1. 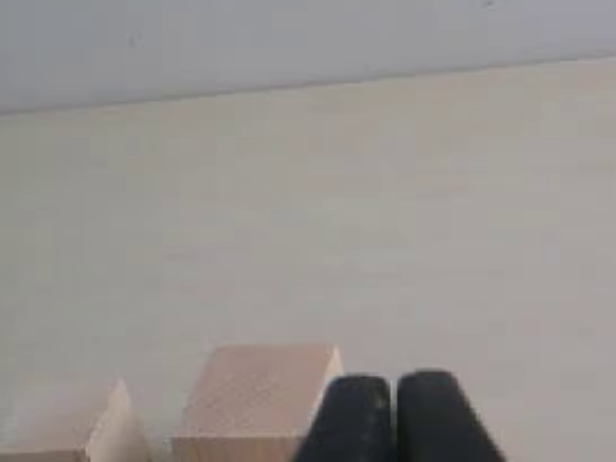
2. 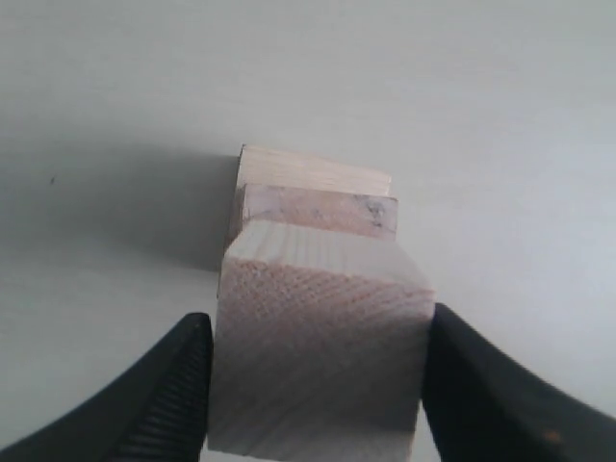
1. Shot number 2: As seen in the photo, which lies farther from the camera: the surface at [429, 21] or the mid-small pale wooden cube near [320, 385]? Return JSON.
{"estimate": "surface at [429, 21]"}
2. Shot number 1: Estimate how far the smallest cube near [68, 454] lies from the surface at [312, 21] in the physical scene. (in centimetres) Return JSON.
{"estimate_cm": 37.9}
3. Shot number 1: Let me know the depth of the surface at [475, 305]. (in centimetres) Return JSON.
{"estimate_cm": 48.3}
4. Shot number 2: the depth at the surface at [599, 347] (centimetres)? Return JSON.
{"estimate_cm": 36.7}
